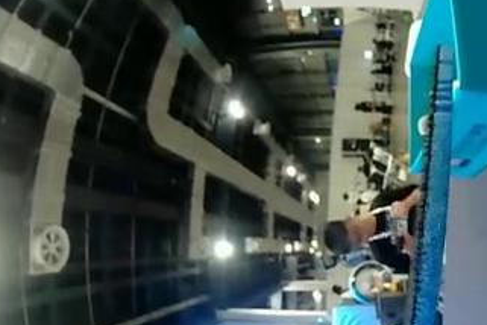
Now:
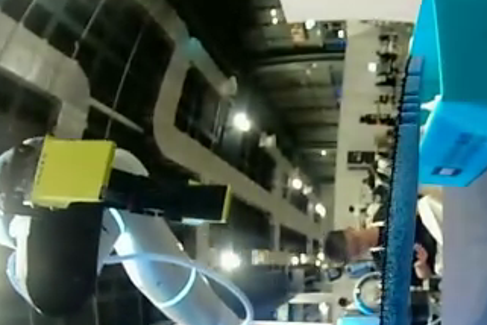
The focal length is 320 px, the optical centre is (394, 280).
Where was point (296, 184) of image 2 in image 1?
[290, 172]
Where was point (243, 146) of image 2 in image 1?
[237, 133]
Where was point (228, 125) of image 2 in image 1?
[222, 112]
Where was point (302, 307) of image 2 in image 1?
[296, 295]
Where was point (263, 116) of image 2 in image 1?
[257, 103]
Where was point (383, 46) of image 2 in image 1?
[379, 34]
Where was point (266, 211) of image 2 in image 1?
[260, 199]
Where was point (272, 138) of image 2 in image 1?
[266, 126]
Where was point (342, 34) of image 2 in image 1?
[338, 21]
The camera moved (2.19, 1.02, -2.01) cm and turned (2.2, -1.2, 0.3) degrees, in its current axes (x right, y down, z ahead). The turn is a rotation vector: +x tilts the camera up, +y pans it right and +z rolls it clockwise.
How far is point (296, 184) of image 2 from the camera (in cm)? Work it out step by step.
Same point in image 1: (290, 172)
Lens distortion: too large to triangulate
Depth by eye ≈ 735.5 cm
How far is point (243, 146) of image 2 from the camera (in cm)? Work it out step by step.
Same point in image 1: (237, 133)
Lens distortion: too large to triangulate
Depth by eye ≈ 675.8 cm
